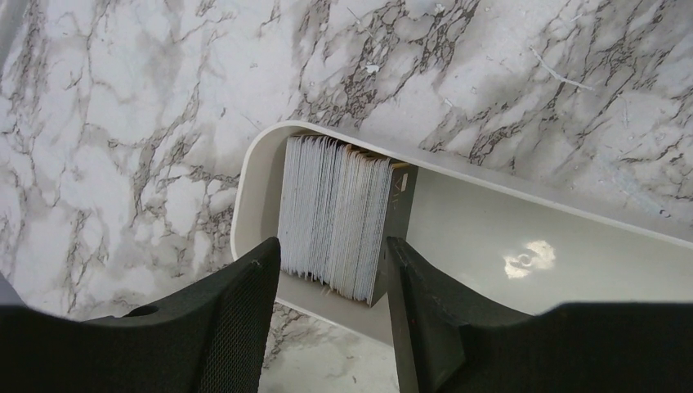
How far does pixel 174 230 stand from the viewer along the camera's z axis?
32.3 centimetres

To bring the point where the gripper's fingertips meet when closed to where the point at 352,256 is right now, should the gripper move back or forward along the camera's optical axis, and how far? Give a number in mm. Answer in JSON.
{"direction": "forward", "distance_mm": 59}

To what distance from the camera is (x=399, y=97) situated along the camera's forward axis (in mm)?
241

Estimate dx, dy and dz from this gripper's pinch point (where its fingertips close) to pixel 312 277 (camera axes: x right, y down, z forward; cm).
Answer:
(-1.6, 2.9, 7.1)

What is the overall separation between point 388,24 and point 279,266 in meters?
0.18

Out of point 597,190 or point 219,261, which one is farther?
point 219,261

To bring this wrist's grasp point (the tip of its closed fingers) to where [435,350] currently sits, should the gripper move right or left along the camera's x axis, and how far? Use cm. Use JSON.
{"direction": "right", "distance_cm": 2.5}

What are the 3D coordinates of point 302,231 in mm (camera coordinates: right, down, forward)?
(-29, 18, 217)

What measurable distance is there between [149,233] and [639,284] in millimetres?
387

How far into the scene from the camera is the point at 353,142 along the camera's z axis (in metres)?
0.17

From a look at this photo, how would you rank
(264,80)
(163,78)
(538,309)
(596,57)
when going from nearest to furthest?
(596,57) < (538,309) < (264,80) < (163,78)

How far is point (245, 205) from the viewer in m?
0.21

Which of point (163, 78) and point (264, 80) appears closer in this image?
point (264, 80)

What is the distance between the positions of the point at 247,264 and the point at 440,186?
6.46 inches

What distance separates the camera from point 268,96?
0.890ft

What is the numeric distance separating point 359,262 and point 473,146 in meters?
0.11

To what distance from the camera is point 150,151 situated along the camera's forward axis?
0.32m

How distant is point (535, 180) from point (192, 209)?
0.27 meters

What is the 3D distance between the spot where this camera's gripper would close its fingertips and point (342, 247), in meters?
0.06

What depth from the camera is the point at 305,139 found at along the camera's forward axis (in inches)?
8.08

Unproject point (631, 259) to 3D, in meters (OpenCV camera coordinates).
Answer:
(0.172, 0.035, 0.214)

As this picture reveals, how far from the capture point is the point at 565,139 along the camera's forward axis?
21.4 cm

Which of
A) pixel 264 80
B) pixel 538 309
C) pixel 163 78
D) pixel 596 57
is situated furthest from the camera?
pixel 163 78

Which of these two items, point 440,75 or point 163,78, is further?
point 163,78

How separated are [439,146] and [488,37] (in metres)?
0.07

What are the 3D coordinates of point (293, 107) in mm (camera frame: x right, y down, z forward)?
(-42, -70, 267)

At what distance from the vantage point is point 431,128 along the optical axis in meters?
0.24
